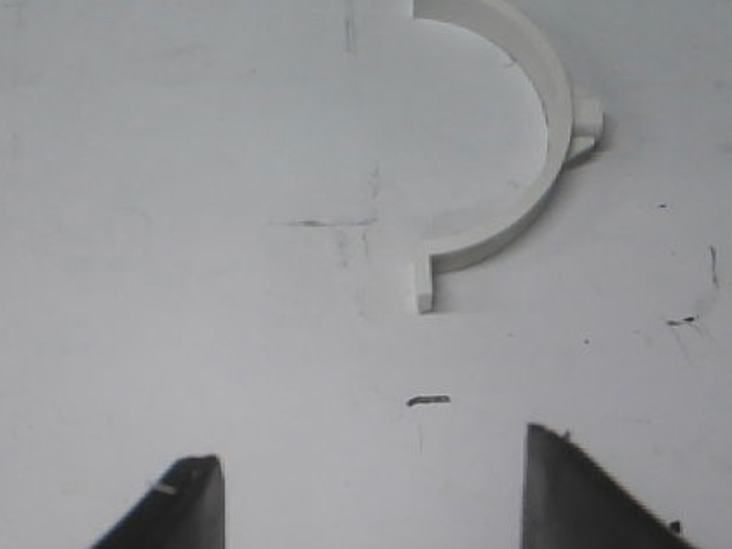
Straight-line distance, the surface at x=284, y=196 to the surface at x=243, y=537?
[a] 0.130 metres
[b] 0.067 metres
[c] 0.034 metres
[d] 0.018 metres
[a]

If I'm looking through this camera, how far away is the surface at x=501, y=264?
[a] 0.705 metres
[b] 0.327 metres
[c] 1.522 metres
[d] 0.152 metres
[b]

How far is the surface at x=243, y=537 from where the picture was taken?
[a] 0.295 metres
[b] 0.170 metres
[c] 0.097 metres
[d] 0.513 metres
[a]

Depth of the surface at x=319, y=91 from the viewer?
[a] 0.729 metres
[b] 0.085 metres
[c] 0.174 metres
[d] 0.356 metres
[d]

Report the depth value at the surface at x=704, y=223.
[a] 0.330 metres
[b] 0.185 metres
[a]

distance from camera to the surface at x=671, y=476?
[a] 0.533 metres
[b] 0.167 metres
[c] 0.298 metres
[c]

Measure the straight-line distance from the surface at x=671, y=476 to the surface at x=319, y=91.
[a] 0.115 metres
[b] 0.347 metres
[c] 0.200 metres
[c]

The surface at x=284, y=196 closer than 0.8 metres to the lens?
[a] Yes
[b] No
[a]

